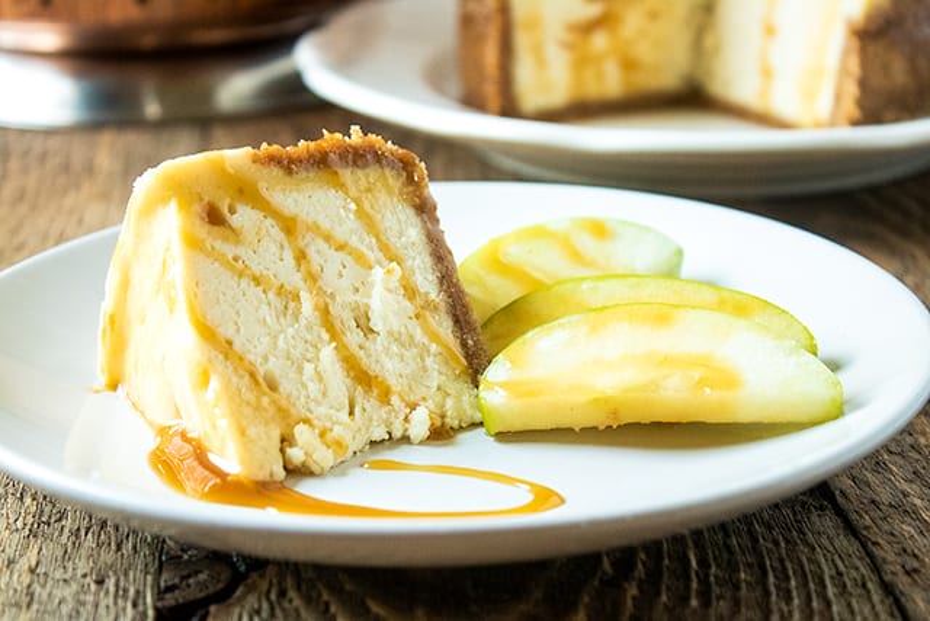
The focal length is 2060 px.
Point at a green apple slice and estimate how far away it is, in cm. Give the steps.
Location: (653, 373)
Opposite edges: (484, 373), (830, 373)
Size in the image = 830 − 484 = 346 px
Actual size ≈ 7.0 cm
Distance from the camera = focal length × actual size ÷ size in the image = 2060 × 7.0 ÷ 346 = 41.7 cm
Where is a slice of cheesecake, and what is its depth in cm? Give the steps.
Location: (291, 304)
Opposite edges: (108, 275), (480, 339)
Size in the image = √((480 − 108)² + (339 − 275)²) = 377 px
Actual size ≈ 7.9 cm
Distance from the camera = focal length × actual size ÷ size in the image = 2060 × 7.9 ÷ 377 = 43.2 cm
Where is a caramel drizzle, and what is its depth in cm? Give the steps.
Location: (285, 499)
Opposite edges: (154, 470), (558, 505)
Size in the image = √((558 − 154)² + (505 − 470)²) = 406 px
Actual size ≈ 7.9 cm
Distance from the camera = focal length × actual size ÷ size in the image = 2060 × 7.9 ÷ 406 = 40.1 cm
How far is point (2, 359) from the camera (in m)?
0.44
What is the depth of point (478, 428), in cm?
43.1
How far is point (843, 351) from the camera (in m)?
0.44
